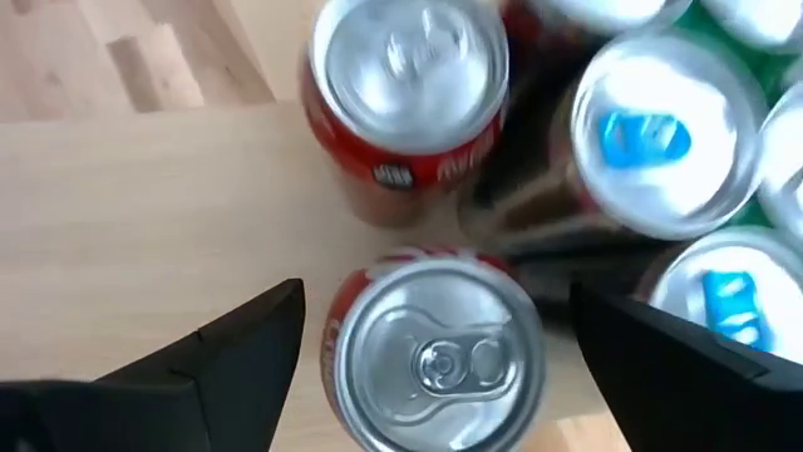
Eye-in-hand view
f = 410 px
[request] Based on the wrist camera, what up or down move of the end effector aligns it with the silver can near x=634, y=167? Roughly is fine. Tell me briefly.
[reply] Approximately 0.03 meters up.
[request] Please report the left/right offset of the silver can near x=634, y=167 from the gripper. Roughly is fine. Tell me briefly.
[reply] Looks like 0.05 meters right.
